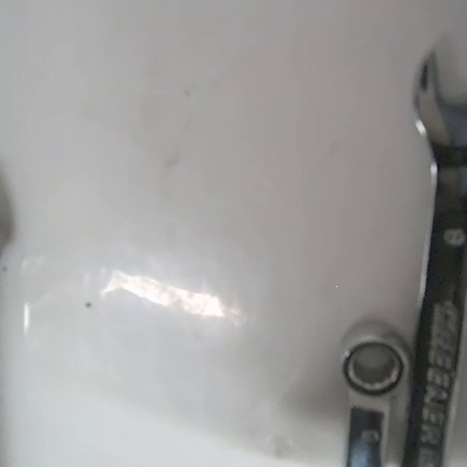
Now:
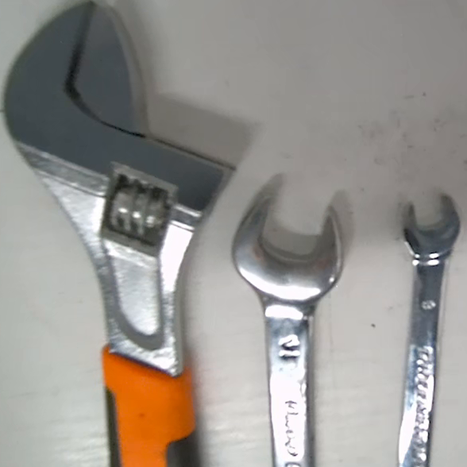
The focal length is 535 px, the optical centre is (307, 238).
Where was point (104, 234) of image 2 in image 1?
out of view
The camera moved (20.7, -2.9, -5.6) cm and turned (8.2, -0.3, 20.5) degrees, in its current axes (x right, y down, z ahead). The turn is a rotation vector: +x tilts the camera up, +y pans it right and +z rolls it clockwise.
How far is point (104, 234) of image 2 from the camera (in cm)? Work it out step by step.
In image 1: out of view, so can't triangulate
Estimated depth ~ 13.4 cm
